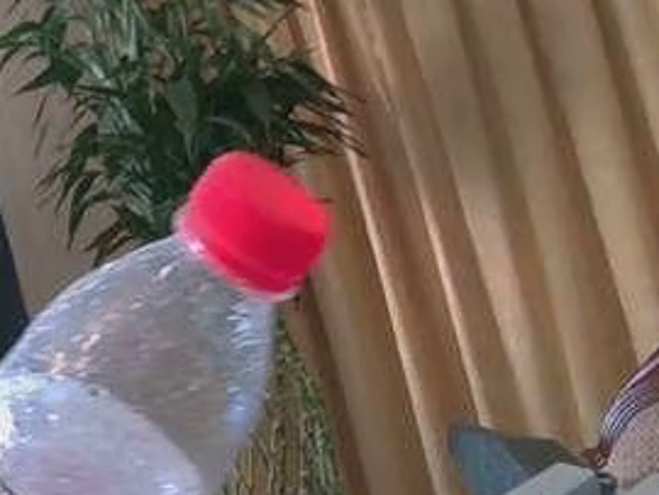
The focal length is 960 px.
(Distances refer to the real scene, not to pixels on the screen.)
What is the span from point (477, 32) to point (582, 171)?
1.414 feet

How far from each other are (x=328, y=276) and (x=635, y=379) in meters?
1.143

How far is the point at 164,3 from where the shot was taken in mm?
2192

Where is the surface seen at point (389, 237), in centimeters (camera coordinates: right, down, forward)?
(15.8, -3.0, 271.9)

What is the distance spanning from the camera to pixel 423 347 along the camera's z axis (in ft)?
8.879

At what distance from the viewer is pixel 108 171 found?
2147 mm

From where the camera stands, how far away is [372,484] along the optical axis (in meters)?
2.890

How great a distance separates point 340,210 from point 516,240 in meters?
0.484

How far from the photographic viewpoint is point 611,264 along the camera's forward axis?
93.81 inches

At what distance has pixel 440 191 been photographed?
259.9 cm

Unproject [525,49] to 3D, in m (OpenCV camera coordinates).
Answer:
(0.466, -0.480, 2.393)

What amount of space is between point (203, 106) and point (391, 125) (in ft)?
2.527

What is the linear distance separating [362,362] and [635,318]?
795 mm

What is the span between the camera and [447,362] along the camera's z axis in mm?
2677

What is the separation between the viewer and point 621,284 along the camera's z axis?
7.780ft

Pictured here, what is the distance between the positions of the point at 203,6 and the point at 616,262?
113.5 cm

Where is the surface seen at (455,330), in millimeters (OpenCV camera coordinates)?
(324, 218, 2627)

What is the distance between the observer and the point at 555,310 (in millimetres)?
2494

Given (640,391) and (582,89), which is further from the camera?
(582,89)
